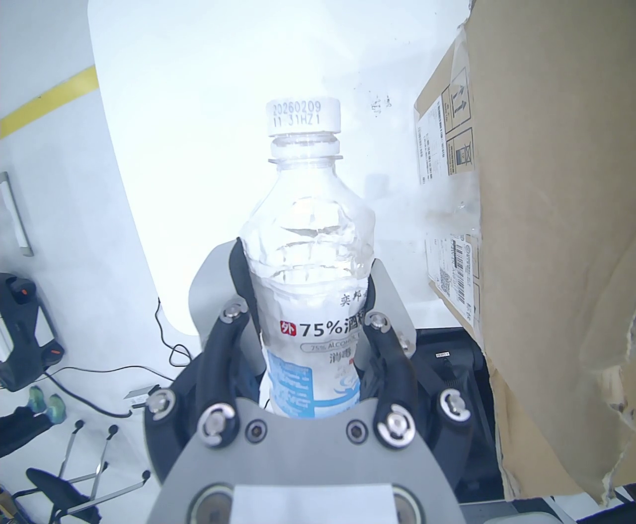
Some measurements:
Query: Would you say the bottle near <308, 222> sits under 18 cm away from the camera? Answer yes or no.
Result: Yes.
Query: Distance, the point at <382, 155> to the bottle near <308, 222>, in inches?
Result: 10.4
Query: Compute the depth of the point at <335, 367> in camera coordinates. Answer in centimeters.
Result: 11.9
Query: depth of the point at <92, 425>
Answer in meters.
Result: 1.571
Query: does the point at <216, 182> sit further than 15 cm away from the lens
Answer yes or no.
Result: Yes.
